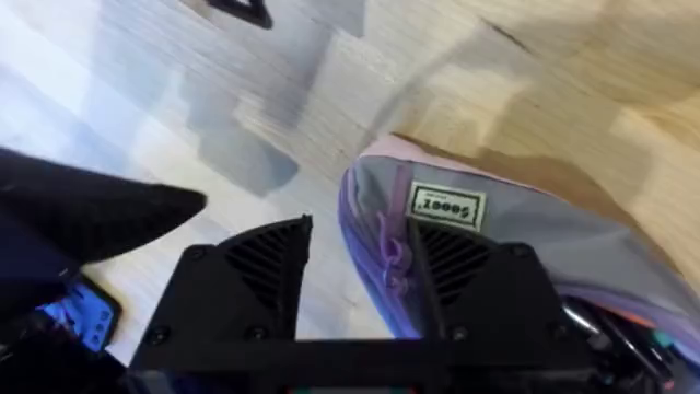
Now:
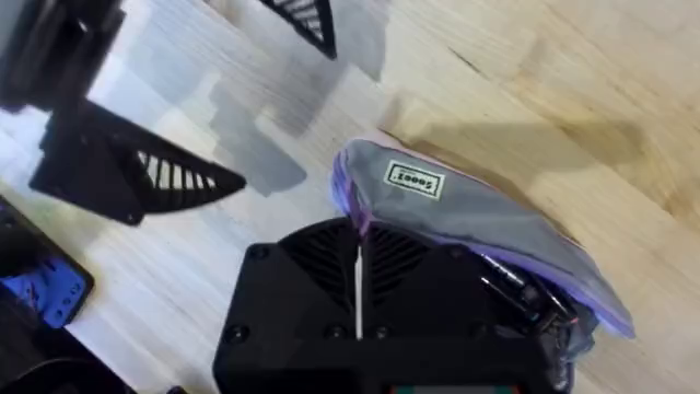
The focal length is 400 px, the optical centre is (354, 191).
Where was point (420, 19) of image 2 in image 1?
out of view
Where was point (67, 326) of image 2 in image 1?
[106, 348]
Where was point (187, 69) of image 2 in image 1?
[165, 78]
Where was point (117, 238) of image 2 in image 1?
[129, 261]
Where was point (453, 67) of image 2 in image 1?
[487, 44]
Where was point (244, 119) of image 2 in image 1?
[236, 133]
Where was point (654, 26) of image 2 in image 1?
out of view
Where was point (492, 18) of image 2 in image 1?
out of view
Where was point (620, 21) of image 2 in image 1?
out of view
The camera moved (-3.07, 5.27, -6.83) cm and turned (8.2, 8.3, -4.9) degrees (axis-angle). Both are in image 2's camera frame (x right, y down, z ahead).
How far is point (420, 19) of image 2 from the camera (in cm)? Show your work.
Match in image 1: out of view, so can't triangulate
Depth ≈ 31.5 cm
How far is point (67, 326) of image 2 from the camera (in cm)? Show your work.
Match in image 1: (106, 348)
Lens distortion: small
With the camera's turn undone = (106, 348) rotated by (-8.2, -8.3, 4.9) degrees = (-24, 413)
Disparity in x = -24 - 67 = -91 px
Pixels from centre = -24 - 354 = -378 px
Depth = (focal length · move right - pixels from centre · move ahead) / disparity = (400 · (-3.07) - (-378) · (-6.83)) / (-91) = (-1228 - 2581.74) / (-91) = -3809.74 / (-91) = 41.9 cm
